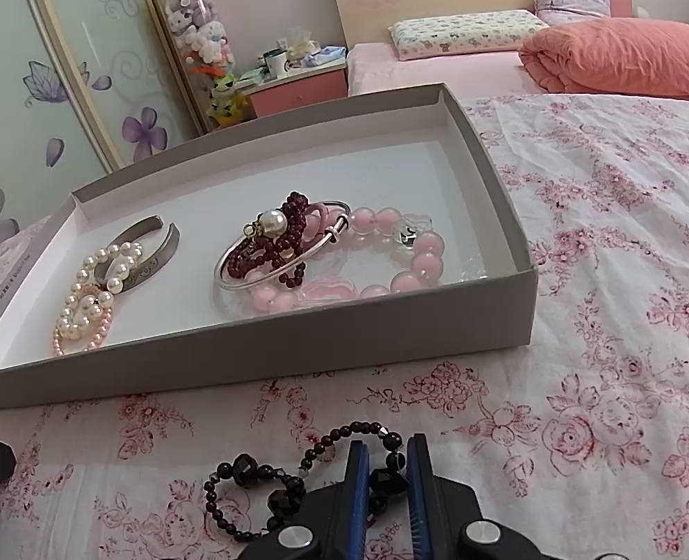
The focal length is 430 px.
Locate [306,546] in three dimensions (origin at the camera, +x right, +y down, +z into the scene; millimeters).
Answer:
(-8, 50, 70)

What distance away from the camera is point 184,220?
28.0 centimetres

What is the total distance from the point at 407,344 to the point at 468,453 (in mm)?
41

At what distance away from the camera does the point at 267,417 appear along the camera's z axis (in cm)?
14.7

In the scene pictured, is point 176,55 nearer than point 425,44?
No

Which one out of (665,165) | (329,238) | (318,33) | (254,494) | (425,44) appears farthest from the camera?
(318,33)

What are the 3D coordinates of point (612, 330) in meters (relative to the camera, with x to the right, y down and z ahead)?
(0.099, 0.016, 0.135)

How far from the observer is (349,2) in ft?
5.757

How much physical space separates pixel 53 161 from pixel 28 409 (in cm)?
136.5

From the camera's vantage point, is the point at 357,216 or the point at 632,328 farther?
the point at 357,216

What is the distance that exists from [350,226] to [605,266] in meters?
0.120

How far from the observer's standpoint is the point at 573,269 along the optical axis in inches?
6.41

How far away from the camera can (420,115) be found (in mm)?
284

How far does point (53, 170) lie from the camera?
117.3cm

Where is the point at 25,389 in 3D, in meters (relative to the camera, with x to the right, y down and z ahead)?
(-0.169, 0.048, 0.173)

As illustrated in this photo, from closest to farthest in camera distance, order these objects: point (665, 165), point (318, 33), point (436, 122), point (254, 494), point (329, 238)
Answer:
point (254, 494), point (329, 238), point (665, 165), point (436, 122), point (318, 33)

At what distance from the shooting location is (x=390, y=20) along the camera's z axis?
1805mm

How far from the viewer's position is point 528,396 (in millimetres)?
127

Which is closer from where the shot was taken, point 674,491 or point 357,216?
point 674,491

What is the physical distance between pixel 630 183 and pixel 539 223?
7.3 cm

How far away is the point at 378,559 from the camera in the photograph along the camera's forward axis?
101 millimetres

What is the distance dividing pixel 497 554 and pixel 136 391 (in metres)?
0.158

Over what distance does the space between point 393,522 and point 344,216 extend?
0.133m
